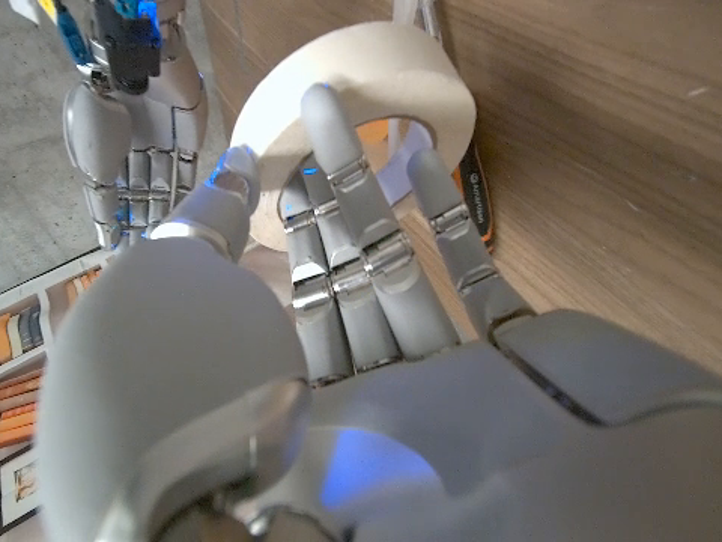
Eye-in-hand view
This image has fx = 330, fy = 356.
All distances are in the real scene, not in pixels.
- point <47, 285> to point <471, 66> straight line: 909 mm
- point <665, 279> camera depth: 211 mm
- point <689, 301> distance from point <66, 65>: 932 mm
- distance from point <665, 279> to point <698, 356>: 42 mm
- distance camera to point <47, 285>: 664 mm
